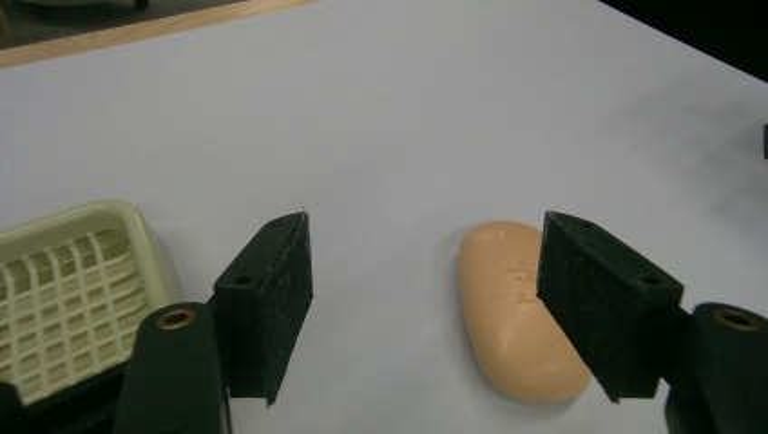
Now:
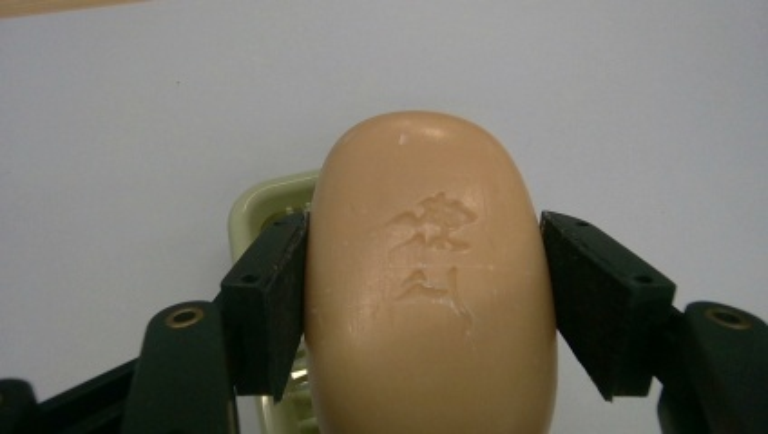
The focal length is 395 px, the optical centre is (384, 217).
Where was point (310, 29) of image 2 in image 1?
[86, 97]
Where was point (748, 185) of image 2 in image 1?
[485, 172]
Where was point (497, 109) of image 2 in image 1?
[262, 143]
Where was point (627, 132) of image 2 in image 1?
[382, 145]
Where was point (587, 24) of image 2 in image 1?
[359, 59]
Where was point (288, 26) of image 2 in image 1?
[63, 96]
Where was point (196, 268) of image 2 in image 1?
out of view
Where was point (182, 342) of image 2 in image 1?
on the gripper
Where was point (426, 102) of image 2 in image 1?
[193, 146]
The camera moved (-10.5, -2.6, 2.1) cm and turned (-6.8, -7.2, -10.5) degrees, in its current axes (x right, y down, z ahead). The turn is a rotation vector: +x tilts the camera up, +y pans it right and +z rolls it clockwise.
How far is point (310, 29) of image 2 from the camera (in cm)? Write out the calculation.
Same point in image 1: (86, 97)
Lens distortion: small
Corrected for the turn = (86, 97) rotated by (6.8, 7.2, 10.5) degrees = (174, 8)
Disparity in x = 174 - 310 = -136 px
Pixels from centre = 174 - 384 = -210 px
Depth = (focal length × move right - pixels from centre × move ahead) / disparity = (395 × (-10.5) - (-210) × 2.1) / (-136) = (-4147.5 - (-441)) / (-136) = -3706.5 / (-136) = 27.3 cm
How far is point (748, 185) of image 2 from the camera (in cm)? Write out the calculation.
Same point in image 1: (485, 172)
Lens distortion: small
Corrected for the turn = (485, 172) rotated by (6.8, 7.2, 10.5) degrees = (554, 146)
Disparity in x = 554 - 748 = -194 px
Pixels from centre = 554 - 384 = 170 px
Depth = (focal length × move right - pixels from centre × move ahead) / disparity = (395 × (-10.5) - 170 × 2.1) / (-194) = (-4147.5 - 357) / (-194) = -4504.5 / (-194) = 23.2 cm
